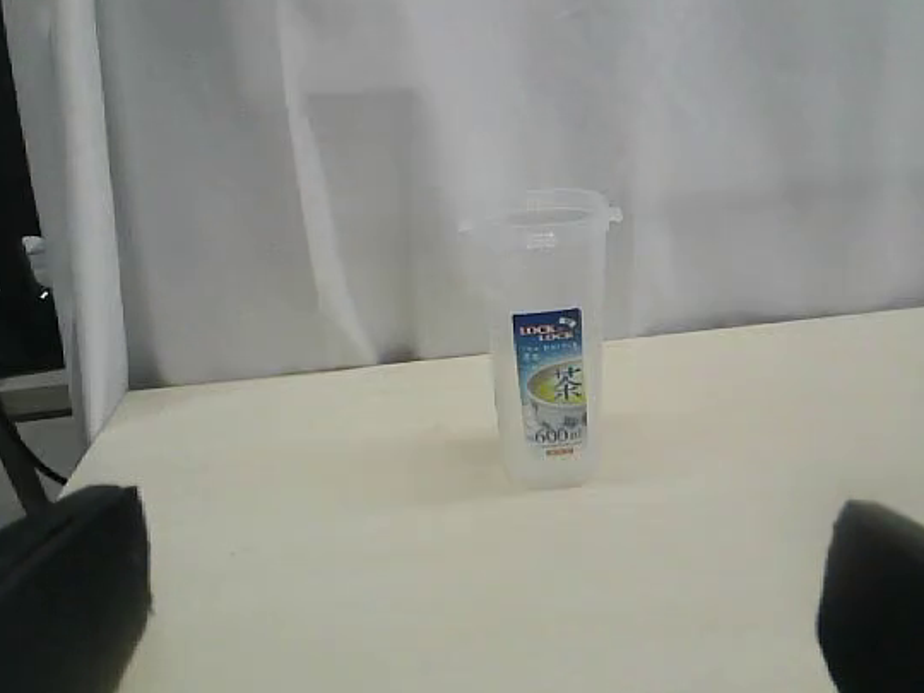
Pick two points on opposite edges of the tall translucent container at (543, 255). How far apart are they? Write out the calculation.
Real size ~ 18.1 cm
Edge pixels: (546, 190), (546, 486)
Size in the image = 486 - 190 = 296 px
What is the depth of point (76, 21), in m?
0.542
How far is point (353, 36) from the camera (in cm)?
57.8
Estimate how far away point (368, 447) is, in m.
0.573
